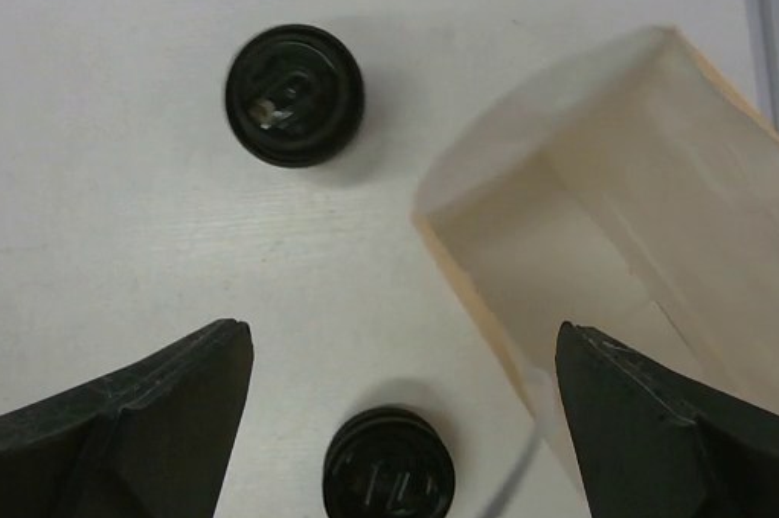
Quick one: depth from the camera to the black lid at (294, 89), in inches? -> 14.2 in from the camera.
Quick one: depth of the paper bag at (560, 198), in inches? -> 18.0 in from the camera.
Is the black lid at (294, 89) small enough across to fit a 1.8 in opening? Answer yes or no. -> No.
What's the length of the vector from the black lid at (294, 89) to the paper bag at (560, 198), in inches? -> About 8.5 in.
